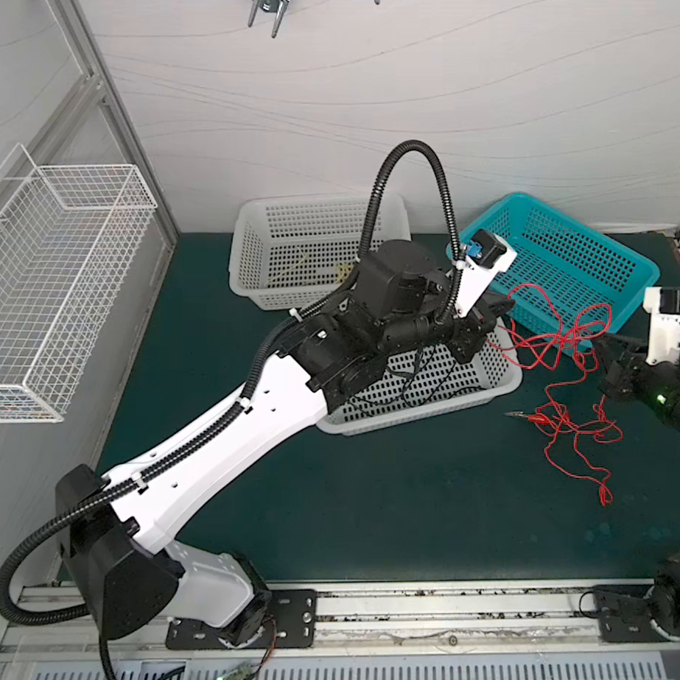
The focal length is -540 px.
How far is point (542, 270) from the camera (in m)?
1.187
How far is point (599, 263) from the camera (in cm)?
112.5
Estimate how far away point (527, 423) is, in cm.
93.6
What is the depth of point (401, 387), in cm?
98.8
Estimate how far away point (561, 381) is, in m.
0.829
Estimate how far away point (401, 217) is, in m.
1.140
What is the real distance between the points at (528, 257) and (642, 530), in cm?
59.0
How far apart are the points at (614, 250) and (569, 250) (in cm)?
10.1
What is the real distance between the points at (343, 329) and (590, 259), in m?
0.759
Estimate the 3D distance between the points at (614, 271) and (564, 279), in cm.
10.5
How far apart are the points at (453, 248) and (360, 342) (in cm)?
13.5
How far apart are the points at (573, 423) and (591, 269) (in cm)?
37.7
